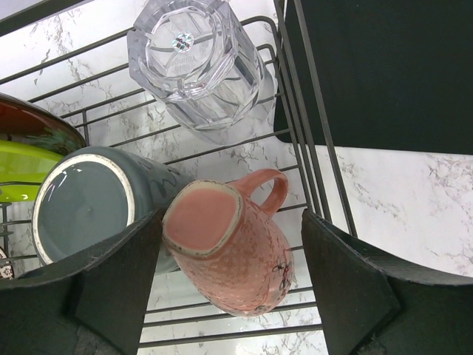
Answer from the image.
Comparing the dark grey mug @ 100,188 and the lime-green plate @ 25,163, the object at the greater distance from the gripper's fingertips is the lime-green plate.
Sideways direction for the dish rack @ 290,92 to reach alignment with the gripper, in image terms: left.
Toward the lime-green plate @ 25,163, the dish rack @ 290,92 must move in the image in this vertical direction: down.
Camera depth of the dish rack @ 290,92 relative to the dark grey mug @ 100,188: farther.
